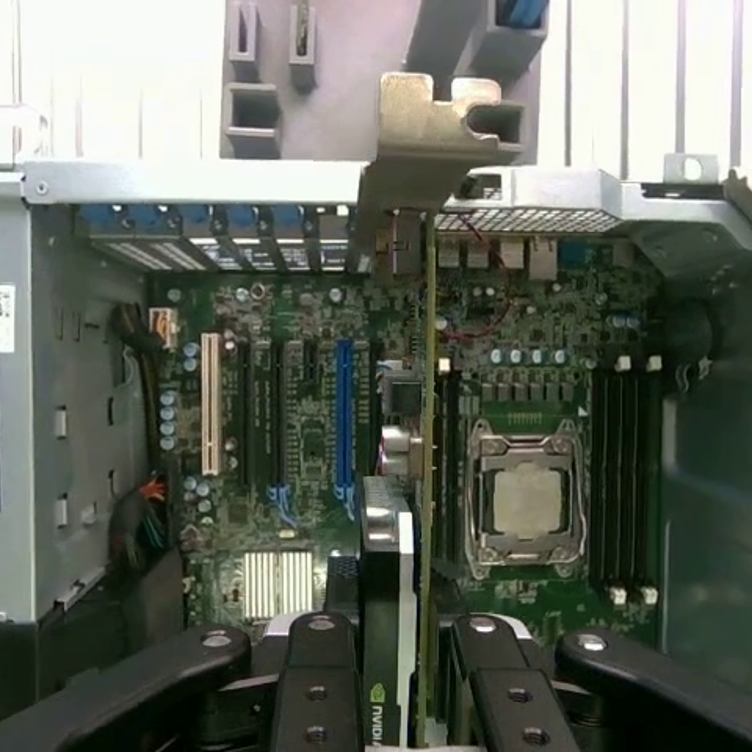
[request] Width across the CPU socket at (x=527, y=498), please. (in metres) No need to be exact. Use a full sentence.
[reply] The physical width of the CPU socket at (x=527, y=498) comes out to 0.08 meters.
